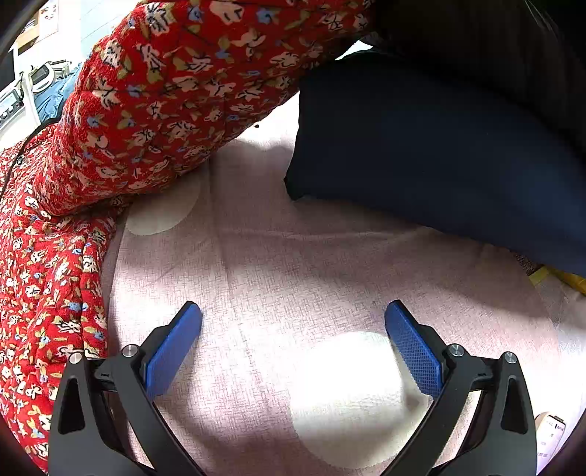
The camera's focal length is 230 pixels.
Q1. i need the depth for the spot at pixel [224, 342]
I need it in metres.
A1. 0.103

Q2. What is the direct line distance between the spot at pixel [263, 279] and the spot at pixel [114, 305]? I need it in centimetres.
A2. 10.6

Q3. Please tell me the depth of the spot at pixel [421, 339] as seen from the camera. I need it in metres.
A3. 0.074

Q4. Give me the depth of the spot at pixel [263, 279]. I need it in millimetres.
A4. 125

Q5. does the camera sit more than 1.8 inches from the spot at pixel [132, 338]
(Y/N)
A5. Y

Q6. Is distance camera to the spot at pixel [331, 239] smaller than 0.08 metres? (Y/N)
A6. N

